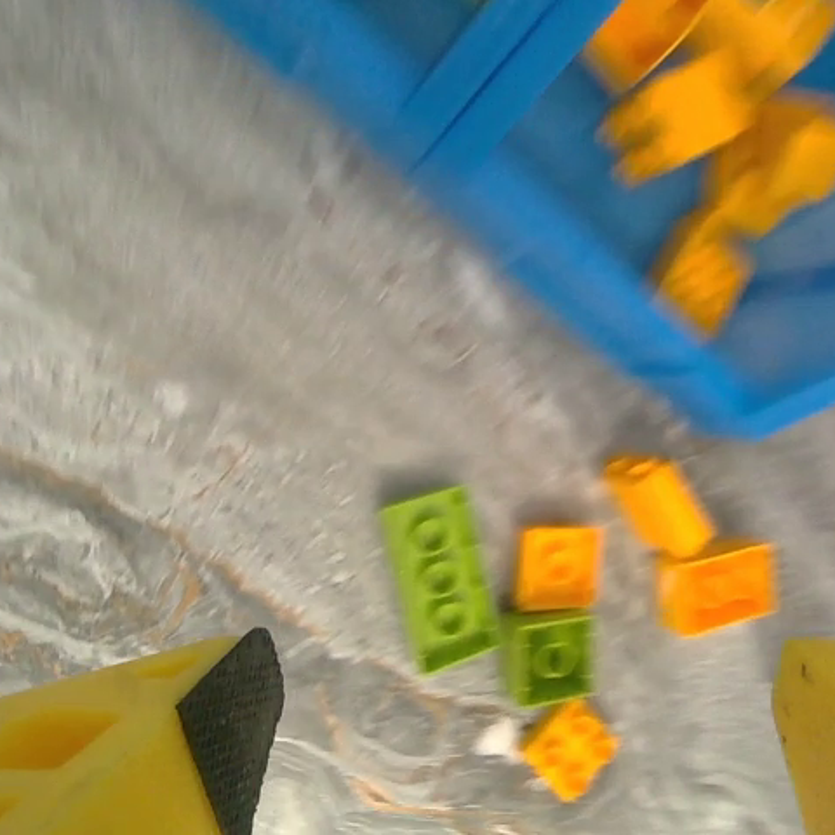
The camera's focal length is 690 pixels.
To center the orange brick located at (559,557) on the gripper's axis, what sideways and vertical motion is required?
It's 1.6 cm to the right and 9.2 cm down in the gripper's frame.

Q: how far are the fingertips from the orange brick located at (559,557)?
Distance is 17.5 cm.

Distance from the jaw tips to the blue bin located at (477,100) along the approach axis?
Looks like 13.1 cm.

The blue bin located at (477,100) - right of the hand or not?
No.

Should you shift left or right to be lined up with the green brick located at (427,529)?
It's left for the green brick located at (427,529).

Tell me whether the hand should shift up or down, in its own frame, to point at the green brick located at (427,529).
In the gripper's frame, the vertical direction toward the green brick located at (427,529) is down.

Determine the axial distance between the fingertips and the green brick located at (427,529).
Estimated 13.5 cm.

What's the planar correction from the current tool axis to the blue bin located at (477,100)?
Aligning the claw with the blue bin located at (477,100) in the gripper's own frame takes 1.2 cm to the left and 7.0 cm up.

